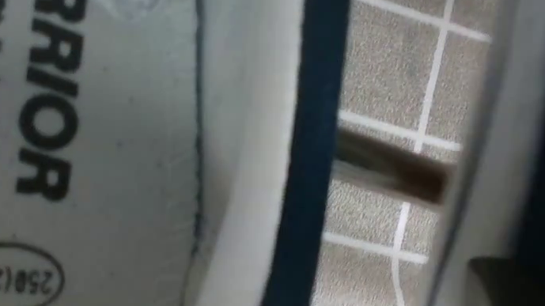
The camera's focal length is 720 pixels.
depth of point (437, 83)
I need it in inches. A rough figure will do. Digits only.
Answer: 10
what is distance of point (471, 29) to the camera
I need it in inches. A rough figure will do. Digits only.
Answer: 10
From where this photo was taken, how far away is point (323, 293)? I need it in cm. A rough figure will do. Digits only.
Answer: 24
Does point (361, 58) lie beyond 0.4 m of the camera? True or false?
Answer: False.
